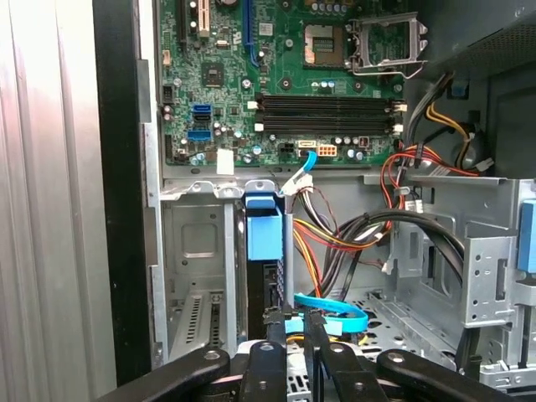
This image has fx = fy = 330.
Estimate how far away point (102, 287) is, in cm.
35.1
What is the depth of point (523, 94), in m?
0.339
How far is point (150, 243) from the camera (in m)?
0.184
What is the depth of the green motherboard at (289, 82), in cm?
34.5
